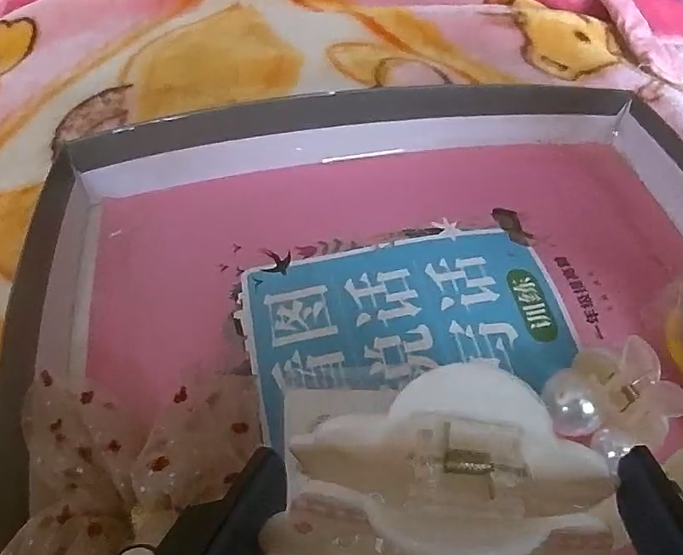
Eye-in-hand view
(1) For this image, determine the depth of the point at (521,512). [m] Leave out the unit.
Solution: 0.081
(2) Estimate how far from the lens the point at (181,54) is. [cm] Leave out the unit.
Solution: 33.3
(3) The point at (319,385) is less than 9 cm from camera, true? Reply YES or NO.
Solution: NO.
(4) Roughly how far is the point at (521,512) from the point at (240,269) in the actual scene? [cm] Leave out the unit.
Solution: 15.7
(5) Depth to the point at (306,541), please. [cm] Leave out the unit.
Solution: 9.1
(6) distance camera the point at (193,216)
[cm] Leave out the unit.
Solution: 23.3
